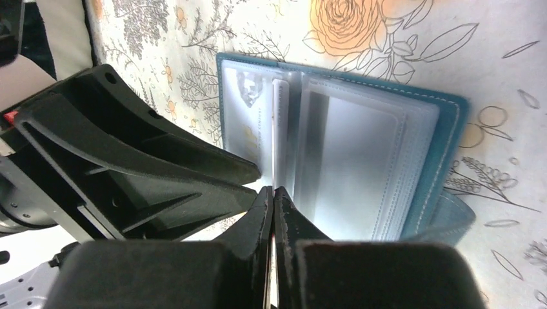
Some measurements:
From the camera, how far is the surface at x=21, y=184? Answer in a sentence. The distance between the lens and the surface at x=21, y=184 is 14 cm.
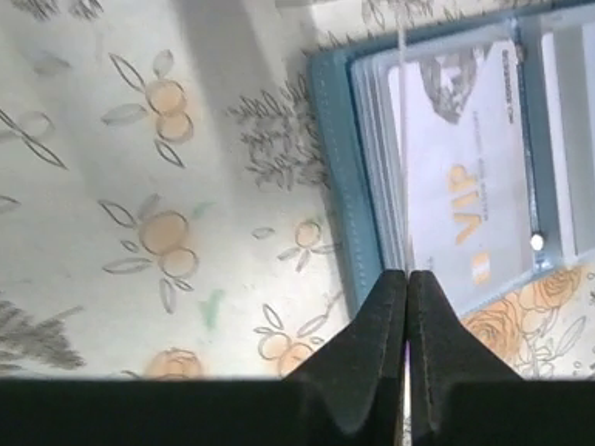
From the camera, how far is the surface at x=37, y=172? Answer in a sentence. The distance between the lens and the surface at x=37, y=172 is 18 cm.
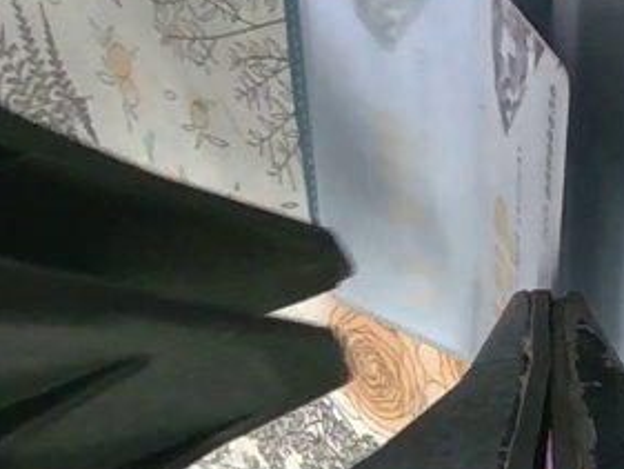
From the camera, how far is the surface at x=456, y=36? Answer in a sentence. The distance between the lens and the surface at x=456, y=36 is 17 cm.
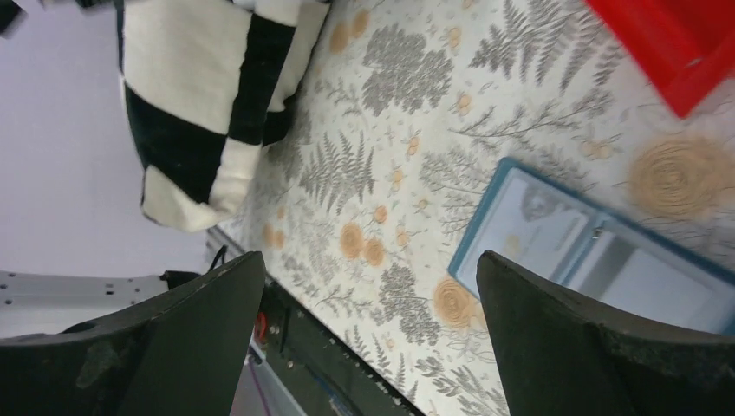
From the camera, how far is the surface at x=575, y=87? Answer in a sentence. The distance between the lens and the surface at x=575, y=87 is 24 cm.
